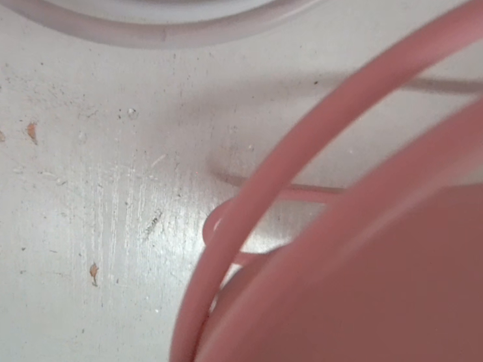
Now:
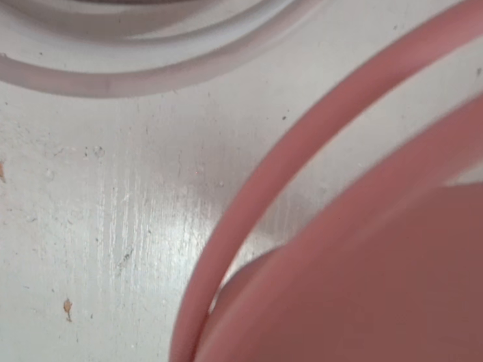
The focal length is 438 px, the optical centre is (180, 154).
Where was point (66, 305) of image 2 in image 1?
[93, 269]
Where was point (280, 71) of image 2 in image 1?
[314, 35]
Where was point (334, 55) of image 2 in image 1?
[367, 21]
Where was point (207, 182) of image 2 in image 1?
[238, 146]
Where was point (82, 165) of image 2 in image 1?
[115, 128]
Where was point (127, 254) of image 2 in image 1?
[155, 218]
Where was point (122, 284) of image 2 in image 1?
[149, 248]
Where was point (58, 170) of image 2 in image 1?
[91, 132]
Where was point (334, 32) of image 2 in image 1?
out of view
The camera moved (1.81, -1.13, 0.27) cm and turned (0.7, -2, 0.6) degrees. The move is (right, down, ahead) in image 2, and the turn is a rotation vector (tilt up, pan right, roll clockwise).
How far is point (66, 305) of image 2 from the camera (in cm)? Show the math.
In image 1: (93, 269)
Lens distortion: small, but non-square pixels can throw off triangulation
Estimated depth ≈ 18.8 cm
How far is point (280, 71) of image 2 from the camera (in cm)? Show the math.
In image 1: (314, 35)
Lens distortion: small, but non-square pixels can throw off triangulation
Estimated depth ≈ 15.2 cm
